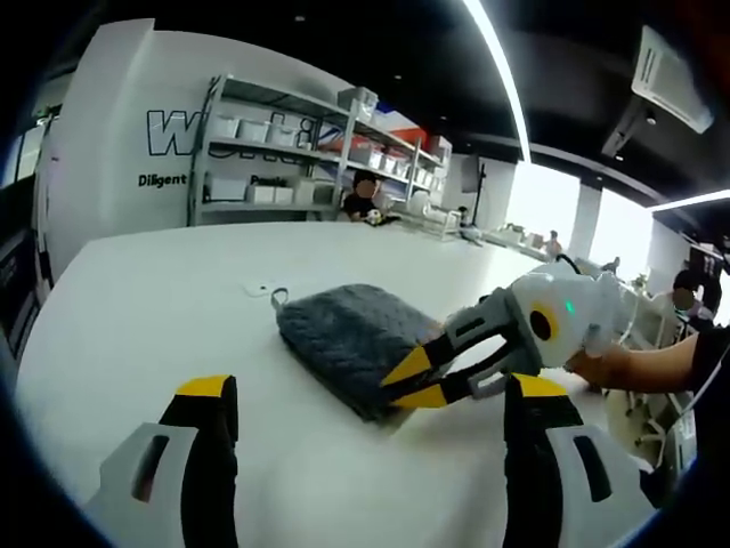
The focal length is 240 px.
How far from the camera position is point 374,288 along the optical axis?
0.371 metres

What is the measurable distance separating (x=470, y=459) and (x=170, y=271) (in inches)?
22.20

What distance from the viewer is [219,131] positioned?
1503 millimetres

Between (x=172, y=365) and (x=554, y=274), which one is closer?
(x=554, y=274)

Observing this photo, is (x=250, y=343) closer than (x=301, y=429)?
No

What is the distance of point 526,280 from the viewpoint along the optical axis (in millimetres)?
147

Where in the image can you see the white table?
(137, 308)

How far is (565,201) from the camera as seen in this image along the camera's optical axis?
4386 millimetres

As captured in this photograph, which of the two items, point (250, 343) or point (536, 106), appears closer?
point (250, 343)

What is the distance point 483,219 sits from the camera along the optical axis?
5.821m

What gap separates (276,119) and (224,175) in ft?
2.969

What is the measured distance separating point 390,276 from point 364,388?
397 millimetres

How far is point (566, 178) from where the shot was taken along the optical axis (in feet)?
13.892

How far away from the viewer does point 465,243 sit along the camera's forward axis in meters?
1.453

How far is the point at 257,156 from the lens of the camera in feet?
7.467

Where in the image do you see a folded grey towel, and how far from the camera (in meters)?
(343, 329), 0.256 meters

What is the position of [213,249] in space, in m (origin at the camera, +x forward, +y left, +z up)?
(0.533, 0.404, 0.060)

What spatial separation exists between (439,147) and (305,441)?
562.2 centimetres

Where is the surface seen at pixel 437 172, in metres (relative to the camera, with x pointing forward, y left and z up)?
(5.022, -1.544, 2.265)
